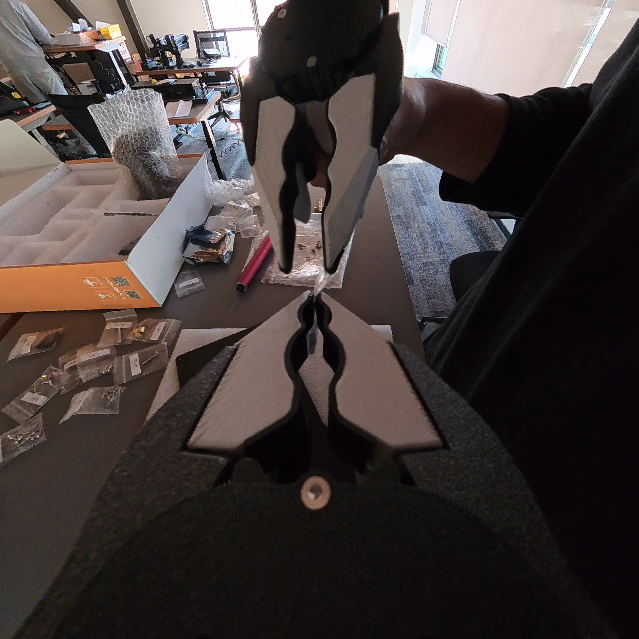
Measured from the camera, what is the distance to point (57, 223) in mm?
432

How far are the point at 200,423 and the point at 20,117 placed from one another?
3.80 m

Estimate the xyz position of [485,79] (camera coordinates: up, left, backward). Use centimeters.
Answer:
(225.7, -155.4, -251.7)

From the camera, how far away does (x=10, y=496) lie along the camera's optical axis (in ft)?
0.85

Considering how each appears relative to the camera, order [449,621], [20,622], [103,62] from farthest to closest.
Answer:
[103,62]
[20,622]
[449,621]

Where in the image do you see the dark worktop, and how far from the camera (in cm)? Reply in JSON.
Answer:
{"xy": [69, 484], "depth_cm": 26.2}

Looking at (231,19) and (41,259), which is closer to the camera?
(41,259)

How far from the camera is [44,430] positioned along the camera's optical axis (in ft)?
0.97

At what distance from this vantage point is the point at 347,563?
0.04m

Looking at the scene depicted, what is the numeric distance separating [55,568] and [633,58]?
53.4 cm

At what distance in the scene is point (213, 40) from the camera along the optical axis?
3475 mm

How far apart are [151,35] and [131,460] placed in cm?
477.9

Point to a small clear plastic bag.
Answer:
(319, 282)

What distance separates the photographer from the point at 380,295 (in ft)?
1.28

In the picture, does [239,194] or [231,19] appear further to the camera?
[231,19]

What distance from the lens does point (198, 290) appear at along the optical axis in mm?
416

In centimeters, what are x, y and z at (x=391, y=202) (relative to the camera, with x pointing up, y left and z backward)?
(109.2, -66.9, -250.3)

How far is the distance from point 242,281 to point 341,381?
349 millimetres

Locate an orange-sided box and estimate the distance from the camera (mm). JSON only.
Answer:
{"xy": [79, 283], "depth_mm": 355}

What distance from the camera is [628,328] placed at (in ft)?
0.42
